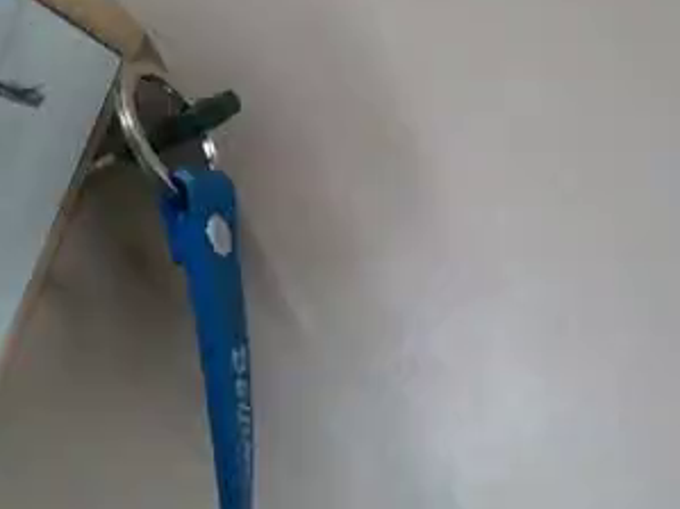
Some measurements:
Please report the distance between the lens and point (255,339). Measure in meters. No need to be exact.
about 0.31 meters
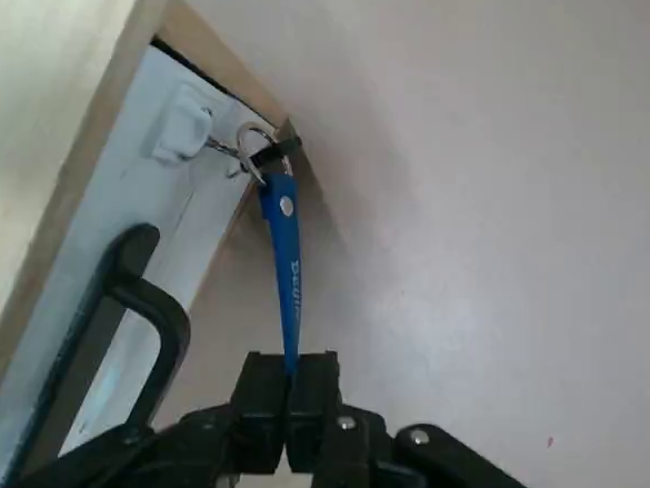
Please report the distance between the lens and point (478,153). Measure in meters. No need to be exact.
about 0.29 meters
